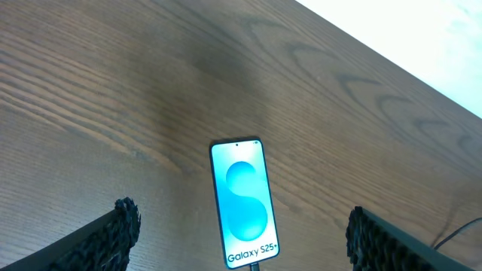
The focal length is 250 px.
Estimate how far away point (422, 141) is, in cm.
48.4
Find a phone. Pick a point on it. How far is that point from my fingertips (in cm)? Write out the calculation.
Where the fingertips would meet: at (240, 222), depth ~ 9.5 cm
Phone: at (250, 241), depth ~ 31.0 cm
Forward = object depth - fingertip depth = 31.0 - 9.5 = 21.5 cm
Right of the fingertips ~ 1.1 cm
Down from the fingertips ~ 10.0 cm
Straight-line distance = sqrt(forward**2 + right**2 + down**2) = sqrt(21.5**2 + 1.1**2 + 10.0**2) = 23.7 cm
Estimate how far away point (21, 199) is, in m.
0.245
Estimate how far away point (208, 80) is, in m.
0.345
